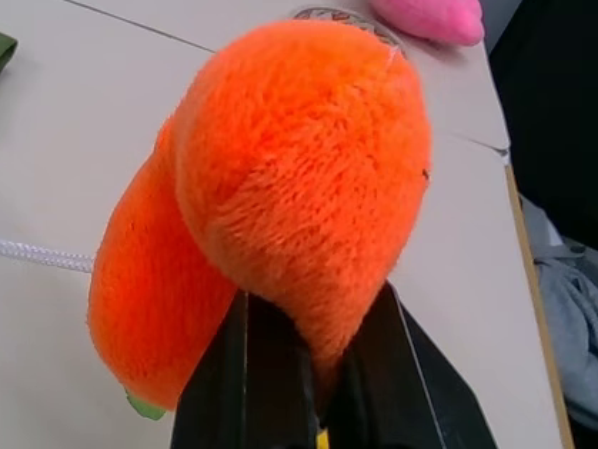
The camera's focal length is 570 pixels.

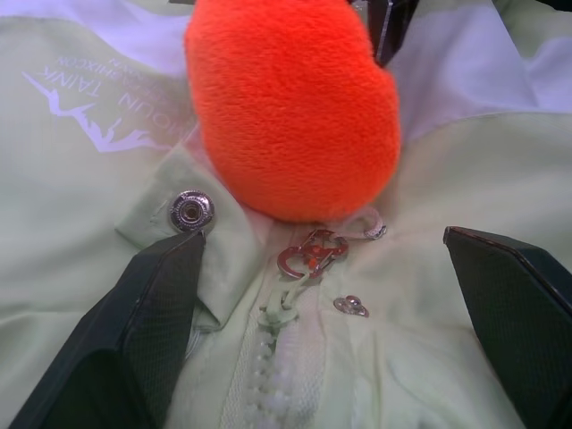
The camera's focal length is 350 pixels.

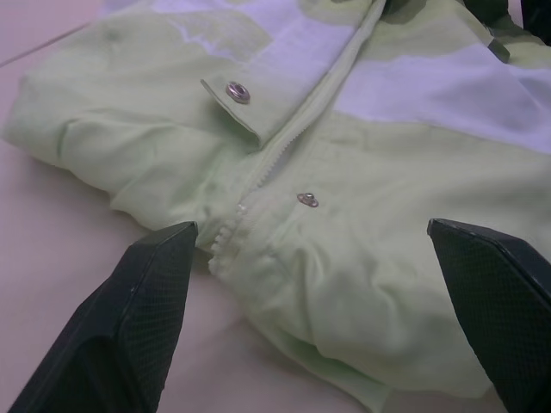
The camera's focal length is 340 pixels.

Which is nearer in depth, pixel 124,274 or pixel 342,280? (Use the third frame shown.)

It looks like pixel 124,274 is nearer.

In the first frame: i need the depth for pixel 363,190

Depth: 0.066 meters.

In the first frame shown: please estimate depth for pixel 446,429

Somewhere near 0.063 meters.

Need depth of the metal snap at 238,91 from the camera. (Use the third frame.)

0.167 meters, roughly.

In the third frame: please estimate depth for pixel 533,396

Around 0.062 meters.

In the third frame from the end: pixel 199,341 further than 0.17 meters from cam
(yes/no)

No.

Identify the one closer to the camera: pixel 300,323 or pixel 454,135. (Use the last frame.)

That's pixel 300,323.

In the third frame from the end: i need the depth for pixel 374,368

The depth is 0.065 meters.

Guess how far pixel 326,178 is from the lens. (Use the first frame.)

0.064 meters, roughly.

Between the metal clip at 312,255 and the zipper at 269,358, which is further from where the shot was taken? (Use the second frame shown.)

That would be the metal clip.

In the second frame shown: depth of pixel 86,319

Looks like 0.063 meters.

